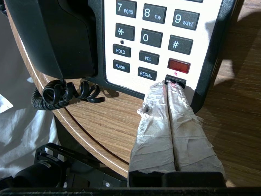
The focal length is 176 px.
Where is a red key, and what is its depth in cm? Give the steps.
Location: (178, 65)
Opposite edges: (168, 62), (189, 68)
Size in the image = √((189 − 168)² + (68 − 62)²) = 22 px
True size ≈ 1.4 cm
Depth = focal length × true size / size in the image = 176 × 1.4 / 22 = 11.2 cm
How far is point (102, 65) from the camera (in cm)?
13.3
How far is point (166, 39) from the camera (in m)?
0.104
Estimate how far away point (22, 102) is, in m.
0.537
